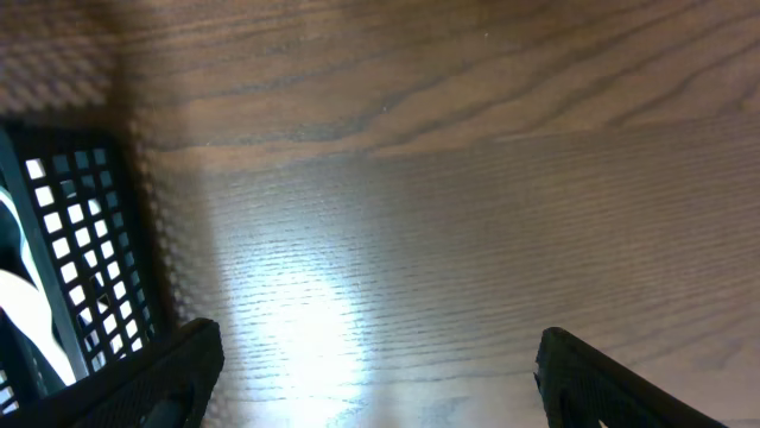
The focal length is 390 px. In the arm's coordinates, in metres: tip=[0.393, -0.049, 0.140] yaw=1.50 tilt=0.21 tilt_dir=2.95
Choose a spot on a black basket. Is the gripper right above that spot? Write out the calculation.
Black basket: pixel (64, 174)
Going straight down, the gripper lands at: (371, 213)
Error right in the picture ≈ -0.147 m
Error up in the picture ≈ 0.032 m
Picture right, in the arm's axes = (cos(yaw), sin(yaw)) = (cos(1.50), sin(1.50)) = (0.071, 0.997)
Picture up, in the arm's axes = (-sin(yaw), cos(yaw)) = (-0.997, 0.071)
Move = error right · picture right + error up · picture up = -0.147 · (0.071, 0.997) + 0.032 · (-0.997, 0.071) = (-0.042, -0.144) m
Goal = tip + move = (0.393, -0.049) + (-0.042, -0.144) = (0.351, -0.193) m
Distance to move = √((-0.042)² + (-0.144)²) = 0.150 m
Lined up (within 0.02 m)? 0.150 ≥ 0.02, so no
